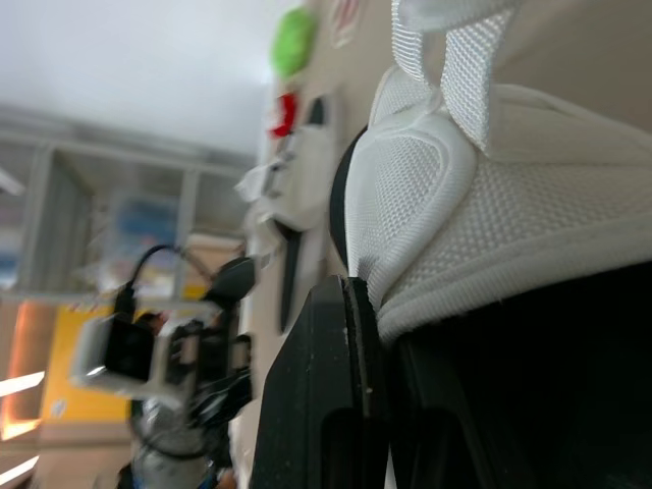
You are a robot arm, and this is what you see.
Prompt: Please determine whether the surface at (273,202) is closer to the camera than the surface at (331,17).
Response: Yes

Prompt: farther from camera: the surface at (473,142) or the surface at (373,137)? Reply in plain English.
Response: Probably the surface at (373,137).

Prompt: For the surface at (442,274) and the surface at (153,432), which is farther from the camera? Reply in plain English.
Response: The surface at (153,432) lies farther out.

